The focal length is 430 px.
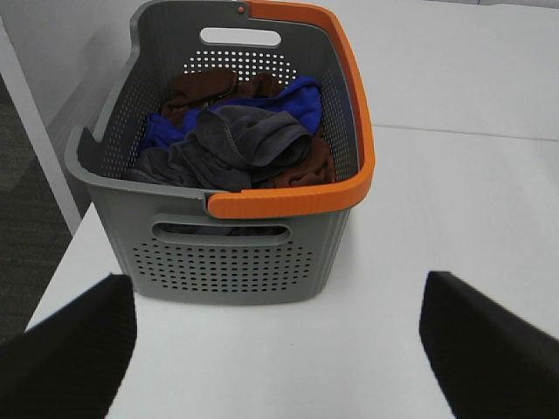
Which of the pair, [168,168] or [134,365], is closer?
[134,365]

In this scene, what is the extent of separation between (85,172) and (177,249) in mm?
106

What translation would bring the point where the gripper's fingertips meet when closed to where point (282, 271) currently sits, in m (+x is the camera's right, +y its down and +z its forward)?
(0.005, 0.049, 0.306)

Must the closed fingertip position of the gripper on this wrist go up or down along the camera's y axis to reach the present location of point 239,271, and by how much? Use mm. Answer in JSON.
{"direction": "down", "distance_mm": 47}

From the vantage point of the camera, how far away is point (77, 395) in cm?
8.9

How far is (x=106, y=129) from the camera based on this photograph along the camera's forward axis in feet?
1.449

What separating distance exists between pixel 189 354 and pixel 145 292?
0.265 ft

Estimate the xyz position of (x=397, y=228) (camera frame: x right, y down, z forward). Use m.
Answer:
(0.159, 0.050, 0.572)

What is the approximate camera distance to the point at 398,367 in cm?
44.2

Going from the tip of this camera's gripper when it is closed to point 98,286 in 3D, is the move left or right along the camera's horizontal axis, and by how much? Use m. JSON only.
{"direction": "left", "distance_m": 0.044}

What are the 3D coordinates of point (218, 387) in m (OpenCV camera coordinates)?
(-0.057, 0.189, 0.417)

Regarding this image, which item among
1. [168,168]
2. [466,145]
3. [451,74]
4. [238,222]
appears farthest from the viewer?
[451,74]

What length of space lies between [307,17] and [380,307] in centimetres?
39.6

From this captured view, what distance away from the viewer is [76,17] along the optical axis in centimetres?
57.5

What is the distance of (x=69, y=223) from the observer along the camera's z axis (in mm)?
669

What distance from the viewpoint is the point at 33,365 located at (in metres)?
0.074

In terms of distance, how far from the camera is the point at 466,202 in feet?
2.021

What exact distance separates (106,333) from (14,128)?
1909 millimetres

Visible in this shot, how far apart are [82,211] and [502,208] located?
0.613 m

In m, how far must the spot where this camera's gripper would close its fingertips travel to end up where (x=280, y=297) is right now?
0.354

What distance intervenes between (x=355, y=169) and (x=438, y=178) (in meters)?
0.295

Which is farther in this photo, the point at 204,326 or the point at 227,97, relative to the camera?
the point at 227,97

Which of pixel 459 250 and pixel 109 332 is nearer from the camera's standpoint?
pixel 109 332

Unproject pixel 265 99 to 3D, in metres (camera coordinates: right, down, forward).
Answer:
(-0.018, -0.127, 0.600)

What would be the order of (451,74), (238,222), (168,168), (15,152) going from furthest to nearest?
1. (15,152)
2. (451,74)
3. (168,168)
4. (238,222)

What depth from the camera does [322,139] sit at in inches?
22.11

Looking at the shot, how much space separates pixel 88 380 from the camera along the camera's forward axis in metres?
0.093
